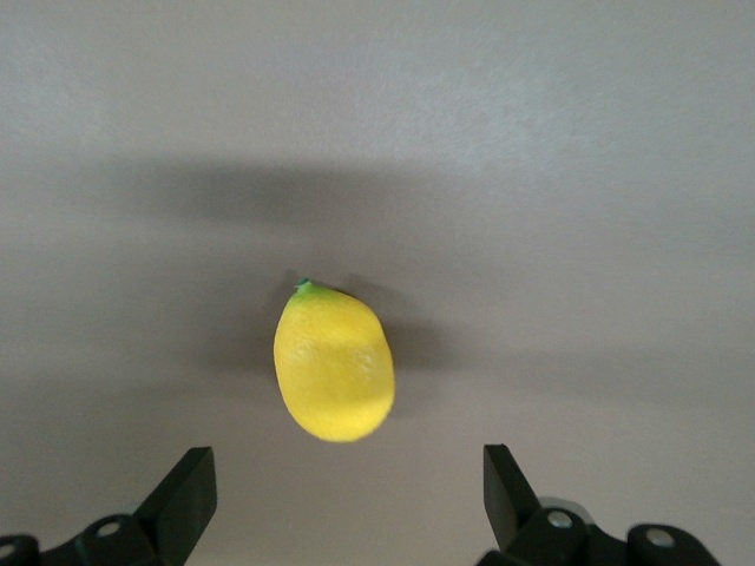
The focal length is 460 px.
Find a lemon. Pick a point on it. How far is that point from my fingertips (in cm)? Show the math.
Where the fingertips would meet: at (350, 450), depth ≈ 16.4 cm
Lemon: at (334, 362), depth ≈ 22.2 cm
Forward = object depth − fingertip depth = 22.2 − 16.4 = 5.8 cm
Right of the fingertips ≈ -1.2 cm
Down from the fingertips ≈ -2.2 cm
Total distance = √(forward² + right² + down²) = √(5.8² + (-1.2)² + (-2.2)²) = 6.3 cm
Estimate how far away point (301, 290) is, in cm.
24.8
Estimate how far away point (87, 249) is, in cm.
25.7
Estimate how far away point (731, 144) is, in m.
0.23
